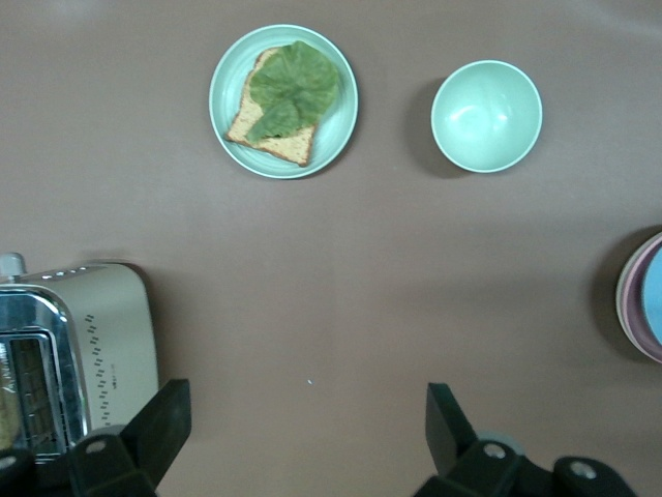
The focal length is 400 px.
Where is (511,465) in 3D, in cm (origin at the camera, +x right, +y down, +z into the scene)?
(4.5, 5.4, 10.0)

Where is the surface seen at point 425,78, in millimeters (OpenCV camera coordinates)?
(124, -237, 541)

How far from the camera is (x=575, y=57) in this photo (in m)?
0.53

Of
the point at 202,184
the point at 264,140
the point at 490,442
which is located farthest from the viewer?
the point at 202,184

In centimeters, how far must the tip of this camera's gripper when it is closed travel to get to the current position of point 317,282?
41.8

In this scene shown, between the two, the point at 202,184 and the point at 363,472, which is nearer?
the point at 202,184

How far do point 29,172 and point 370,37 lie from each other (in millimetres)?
527

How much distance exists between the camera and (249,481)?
0.63m

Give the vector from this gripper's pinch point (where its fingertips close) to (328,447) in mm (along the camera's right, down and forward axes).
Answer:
(1, 236, 447)

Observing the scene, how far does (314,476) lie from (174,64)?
2.109 ft

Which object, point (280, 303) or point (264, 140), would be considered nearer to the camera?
point (264, 140)

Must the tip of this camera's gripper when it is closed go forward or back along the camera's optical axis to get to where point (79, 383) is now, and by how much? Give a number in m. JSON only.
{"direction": "forward", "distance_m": 0.264}

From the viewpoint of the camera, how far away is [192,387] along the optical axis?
61.1cm

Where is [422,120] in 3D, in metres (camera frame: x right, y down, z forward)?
(0.121, -0.181, 0.548)

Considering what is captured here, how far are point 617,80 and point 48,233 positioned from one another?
2.725 feet

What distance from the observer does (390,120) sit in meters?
0.55

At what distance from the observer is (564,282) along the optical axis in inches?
22.26

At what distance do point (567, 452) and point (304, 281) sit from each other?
18.51 inches

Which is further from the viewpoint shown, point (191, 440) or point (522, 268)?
point (191, 440)

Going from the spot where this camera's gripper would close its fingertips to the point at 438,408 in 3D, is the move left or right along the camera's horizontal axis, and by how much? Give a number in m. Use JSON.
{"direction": "right", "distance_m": 0.045}

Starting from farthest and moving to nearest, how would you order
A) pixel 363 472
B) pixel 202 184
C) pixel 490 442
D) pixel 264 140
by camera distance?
pixel 363 472
pixel 202 184
pixel 264 140
pixel 490 442

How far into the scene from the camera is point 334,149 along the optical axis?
546 millimetres

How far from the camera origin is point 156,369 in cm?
59.3

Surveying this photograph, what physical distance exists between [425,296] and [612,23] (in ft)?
1.43

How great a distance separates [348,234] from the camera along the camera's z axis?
1.875ft

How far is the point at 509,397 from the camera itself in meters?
0.59

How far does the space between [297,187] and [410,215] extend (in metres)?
0.16
